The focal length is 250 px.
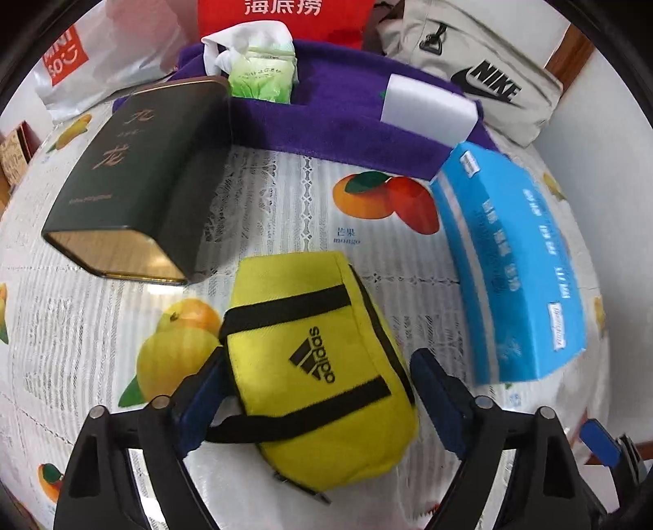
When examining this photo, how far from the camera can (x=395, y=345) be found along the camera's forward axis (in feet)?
0.38

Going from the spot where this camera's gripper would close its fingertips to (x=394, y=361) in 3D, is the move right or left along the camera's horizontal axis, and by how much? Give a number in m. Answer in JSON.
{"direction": "right", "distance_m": 0.034}

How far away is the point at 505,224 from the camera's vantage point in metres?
0.11

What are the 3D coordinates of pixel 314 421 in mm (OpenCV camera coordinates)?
(-3, 54, 88)

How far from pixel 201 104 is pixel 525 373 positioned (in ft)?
0.72

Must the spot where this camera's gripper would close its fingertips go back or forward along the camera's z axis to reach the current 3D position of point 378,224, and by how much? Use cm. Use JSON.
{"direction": "forward", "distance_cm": 2.9}

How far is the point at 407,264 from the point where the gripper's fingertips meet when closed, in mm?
75

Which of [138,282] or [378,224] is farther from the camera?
[378,224]

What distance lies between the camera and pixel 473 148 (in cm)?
12.8

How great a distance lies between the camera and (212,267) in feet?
0.43

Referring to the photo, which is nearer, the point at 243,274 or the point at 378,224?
the point at 243,274

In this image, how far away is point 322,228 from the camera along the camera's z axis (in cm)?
15.1

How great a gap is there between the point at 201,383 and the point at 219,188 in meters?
0.12

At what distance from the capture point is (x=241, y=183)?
153 mm

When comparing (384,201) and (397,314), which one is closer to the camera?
(397,314)

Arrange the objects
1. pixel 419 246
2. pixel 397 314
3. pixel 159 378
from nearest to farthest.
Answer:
pixel 159 378 < pixel 397 314 < pixel 419 246

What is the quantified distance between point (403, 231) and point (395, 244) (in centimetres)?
1.4

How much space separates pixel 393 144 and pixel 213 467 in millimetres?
230

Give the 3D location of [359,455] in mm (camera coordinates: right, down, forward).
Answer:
(15, 68, 82)

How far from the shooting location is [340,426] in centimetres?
8.8

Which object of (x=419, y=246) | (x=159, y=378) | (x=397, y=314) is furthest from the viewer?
(x=419, y=246)

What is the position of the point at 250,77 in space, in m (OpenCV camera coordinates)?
(-0.058, -0.167, 0.146)

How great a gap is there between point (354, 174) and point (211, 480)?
0.705 ft

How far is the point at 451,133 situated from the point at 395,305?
0.539ft

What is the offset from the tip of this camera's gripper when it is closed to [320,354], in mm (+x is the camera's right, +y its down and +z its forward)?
(0, -5, -28)

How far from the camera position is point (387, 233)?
6.25 inches

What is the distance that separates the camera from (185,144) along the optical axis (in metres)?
0.09
